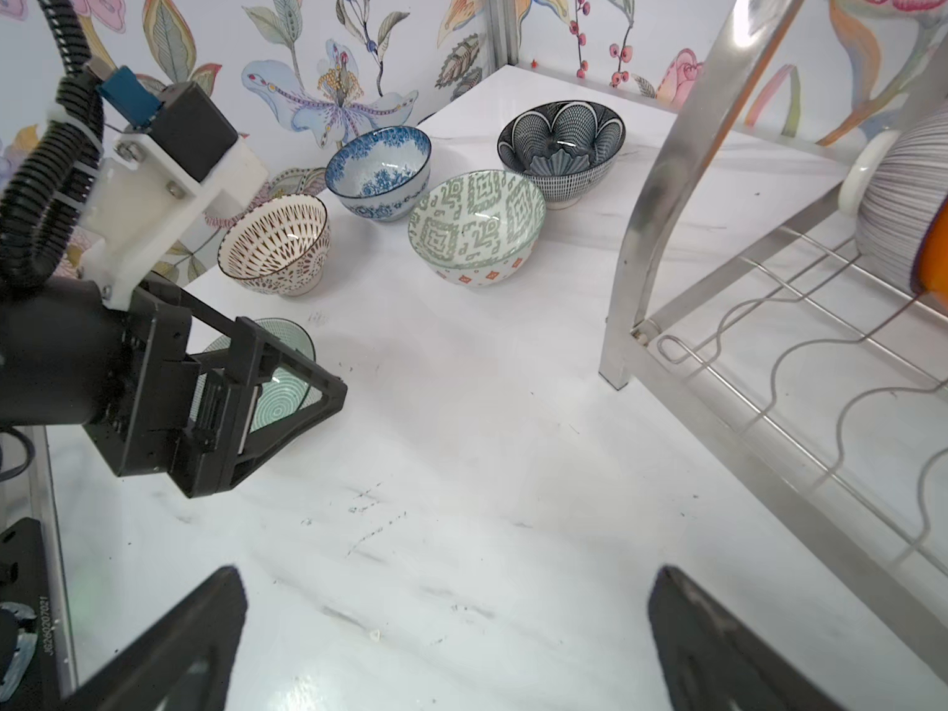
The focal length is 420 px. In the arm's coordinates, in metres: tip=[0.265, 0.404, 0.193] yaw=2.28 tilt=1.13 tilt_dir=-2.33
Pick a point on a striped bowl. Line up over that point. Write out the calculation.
Striped bowl: at (907, 172)
Where the gripper would land: (505, 649)
Offset right in the picture ~ 0.243 m
Offset up in the picture ~ 0.188 m
Picture right, in the arm's axes = (cos(yaw), sin(yaw)) = (cos(2.28), sin(2.28)) = (-0.651, 0.759)
Picture up, in the arm's axes = (-sin(yaw), cos(yaw)) = (-0.759, -0.651)
Move = offset right * picture right + offset up * picture up = 0.243 * (-0.651, 0.759) + 0.188 * (-0.759, -0.651) = (-0.301, 0.062) m
New position = tip + move = (0.265, 0.404) + (-0.301, 0.062) = (-0.036, 0.466) m
Length of the move = sqrt((-0.301)**2 + 0.062**2) = 0.307 m
Lined up already (within 0.02 m)? 0.307 >= 0.02, so no
